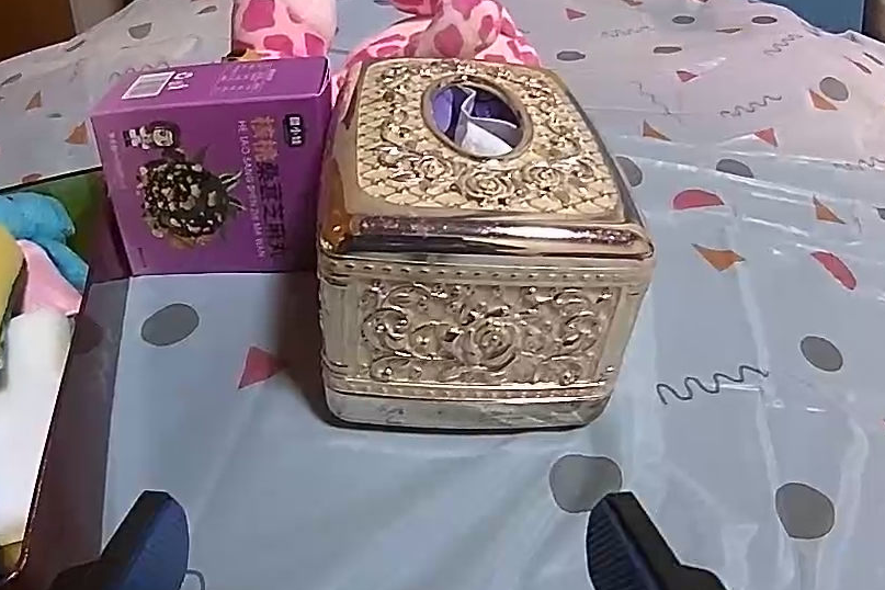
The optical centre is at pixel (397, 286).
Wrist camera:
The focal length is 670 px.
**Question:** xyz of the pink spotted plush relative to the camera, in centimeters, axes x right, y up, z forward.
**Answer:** (3.3, 16.7, 34.1)

